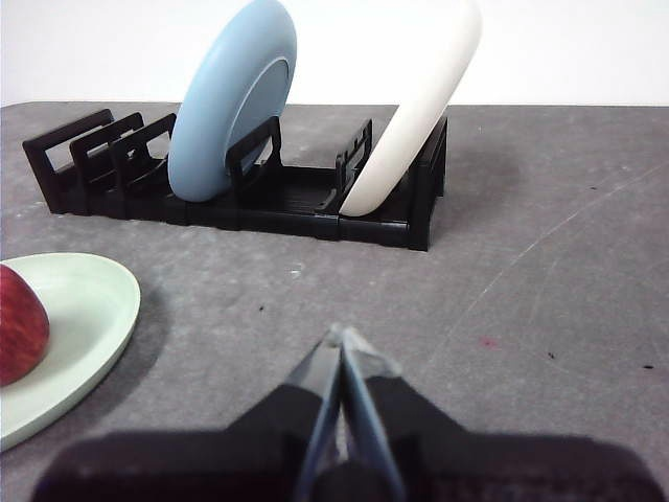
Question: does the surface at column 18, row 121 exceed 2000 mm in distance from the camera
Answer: Nope

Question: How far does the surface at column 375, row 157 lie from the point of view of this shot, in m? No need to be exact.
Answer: 0.33

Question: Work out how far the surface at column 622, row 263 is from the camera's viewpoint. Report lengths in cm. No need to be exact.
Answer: 36

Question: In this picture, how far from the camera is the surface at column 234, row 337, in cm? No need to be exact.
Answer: 32

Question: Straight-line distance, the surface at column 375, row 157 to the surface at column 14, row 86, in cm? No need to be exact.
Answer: 93

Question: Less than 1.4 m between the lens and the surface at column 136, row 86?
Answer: Yep

